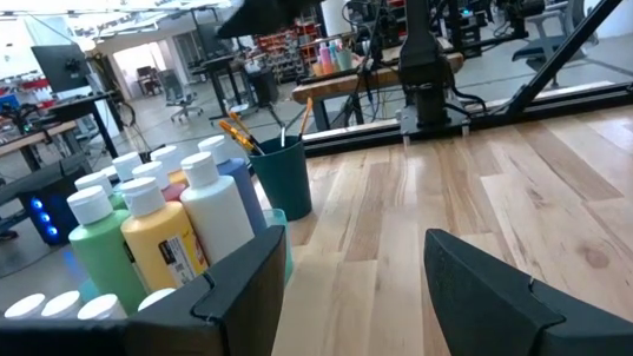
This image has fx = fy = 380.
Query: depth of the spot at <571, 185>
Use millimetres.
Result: 396 mm.
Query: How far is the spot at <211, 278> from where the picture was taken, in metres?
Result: 0.073 m.
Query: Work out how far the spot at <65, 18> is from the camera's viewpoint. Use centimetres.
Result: 385.0 cm.
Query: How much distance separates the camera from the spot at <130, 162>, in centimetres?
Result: 32.7 cm.
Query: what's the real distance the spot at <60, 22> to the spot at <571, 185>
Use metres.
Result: 4.692 m.
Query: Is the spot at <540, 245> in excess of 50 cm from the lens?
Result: No.
